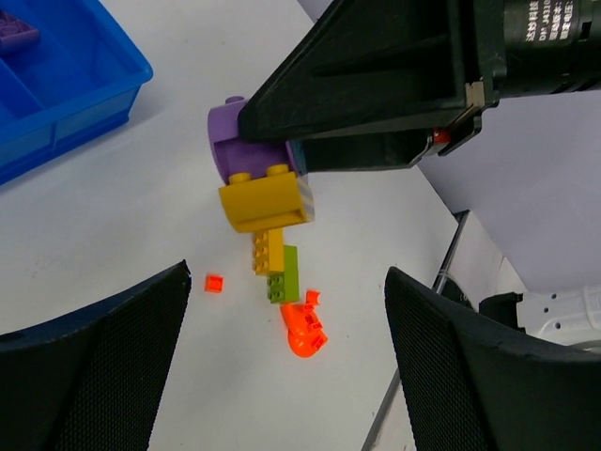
- Would rotating the camera to the left push the purple brick seen at 15,28 further from the centre of view?
= no
- To get the purple brick seen at 15,28 centred in the shot as soon as possible, should the camera turn left or right?
= left
- If a grasp were aimed at the exact centre of this view, on which side of the blue bin seen at 66,89 would the gripper close, left or right?
= right
